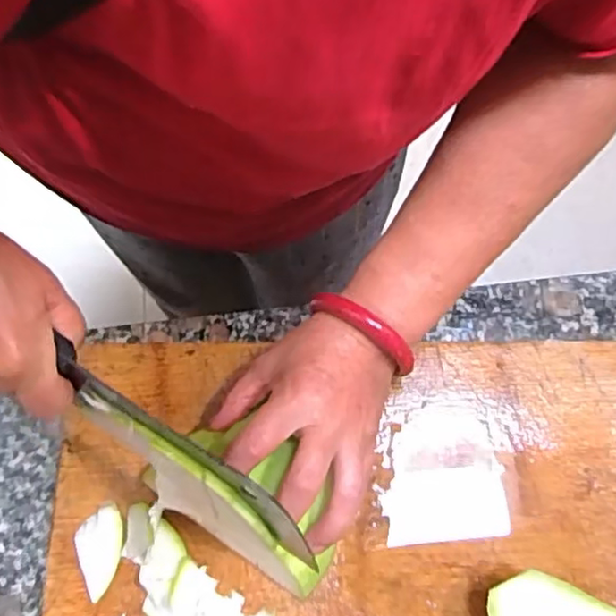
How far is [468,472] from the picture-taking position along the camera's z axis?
1.363 ft

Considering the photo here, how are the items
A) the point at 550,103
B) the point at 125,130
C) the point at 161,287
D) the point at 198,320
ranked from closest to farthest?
the point at 125,130
the point at 550,103
the point at 198,320
the point at 161,287

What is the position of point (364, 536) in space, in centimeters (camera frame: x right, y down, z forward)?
(3.6, 14.4, 40.2)

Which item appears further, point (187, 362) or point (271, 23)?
point (187, 362)

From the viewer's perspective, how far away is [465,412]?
1.399ft

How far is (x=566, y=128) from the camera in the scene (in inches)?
13.22

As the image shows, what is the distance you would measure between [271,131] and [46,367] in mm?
146

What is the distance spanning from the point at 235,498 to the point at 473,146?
22.3 centimetres

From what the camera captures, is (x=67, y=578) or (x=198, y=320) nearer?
(x=67, y=578)

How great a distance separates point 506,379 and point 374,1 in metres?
0.283

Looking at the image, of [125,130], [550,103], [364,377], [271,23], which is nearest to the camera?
[271,23]

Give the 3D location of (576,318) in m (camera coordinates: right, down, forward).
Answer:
(0.192, 0.008, 0.459)

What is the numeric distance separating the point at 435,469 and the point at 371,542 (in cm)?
6.2

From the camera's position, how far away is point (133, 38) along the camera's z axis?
0.802 feet

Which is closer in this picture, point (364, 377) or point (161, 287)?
point (364, 377)

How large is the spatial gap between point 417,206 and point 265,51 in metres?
0.173

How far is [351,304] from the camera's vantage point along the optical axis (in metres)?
0.382

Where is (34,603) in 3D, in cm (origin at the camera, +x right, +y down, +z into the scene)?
(-17.6, 19.1, 41.5)

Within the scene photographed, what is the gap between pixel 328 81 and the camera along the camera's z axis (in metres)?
0.242

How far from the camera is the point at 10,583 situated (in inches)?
16.46

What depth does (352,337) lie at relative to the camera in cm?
37.6

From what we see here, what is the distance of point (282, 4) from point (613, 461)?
34.5cm

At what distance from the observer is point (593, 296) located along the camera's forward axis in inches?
18.21
